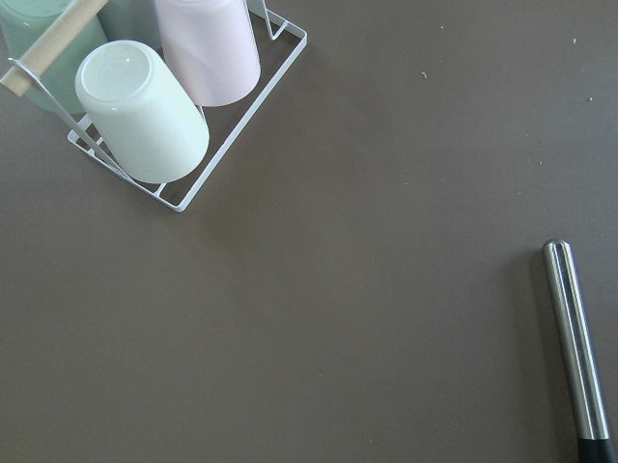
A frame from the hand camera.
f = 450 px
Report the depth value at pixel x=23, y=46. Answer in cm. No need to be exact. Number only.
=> 30
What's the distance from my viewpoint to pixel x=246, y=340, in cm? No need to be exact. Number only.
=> 40
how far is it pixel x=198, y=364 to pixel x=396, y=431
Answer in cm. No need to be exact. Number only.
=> 18
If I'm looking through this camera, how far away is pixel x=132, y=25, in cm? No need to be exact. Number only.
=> 35
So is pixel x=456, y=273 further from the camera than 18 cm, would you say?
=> Yes
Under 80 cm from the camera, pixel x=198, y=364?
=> Yes
